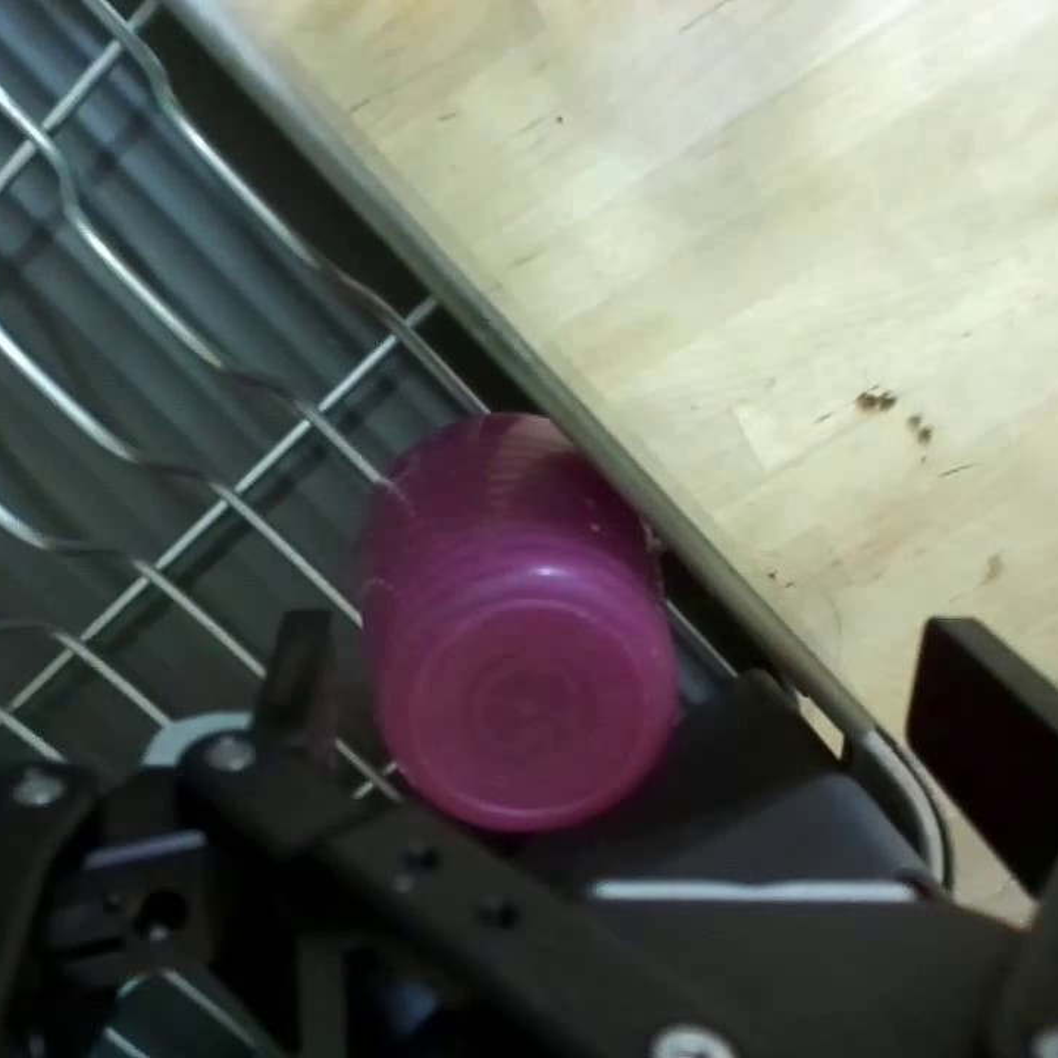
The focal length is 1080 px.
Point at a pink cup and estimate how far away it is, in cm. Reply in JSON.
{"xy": [516, 634], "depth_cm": 19.5}
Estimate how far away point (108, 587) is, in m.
0.295
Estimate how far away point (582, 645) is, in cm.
19.6
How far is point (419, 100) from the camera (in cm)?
29.2
